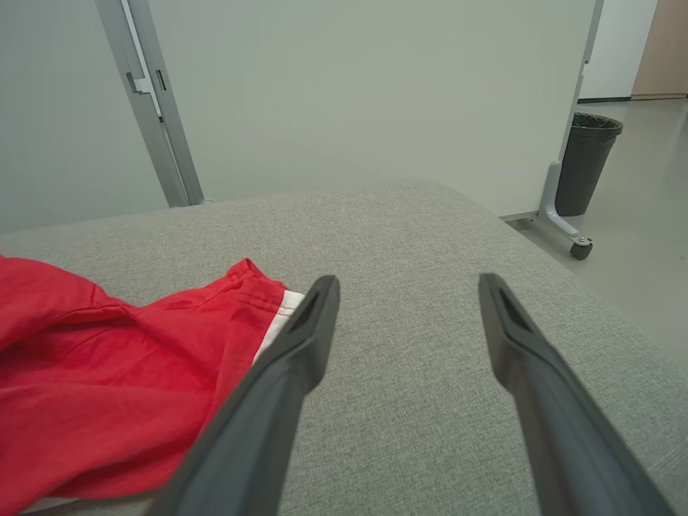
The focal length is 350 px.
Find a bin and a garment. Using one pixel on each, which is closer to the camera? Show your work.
Bin: at (595, 130), depth ≈ 108.2 cm
Garment: at (92, 350), depth ≈ 22.2 cm
Comparison: 22.2 < 108.2
Answer: garment
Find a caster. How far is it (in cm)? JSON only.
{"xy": [579, 251], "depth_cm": 103.4}
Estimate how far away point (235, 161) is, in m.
0.73
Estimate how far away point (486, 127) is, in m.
0.89
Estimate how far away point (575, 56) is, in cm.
86.5
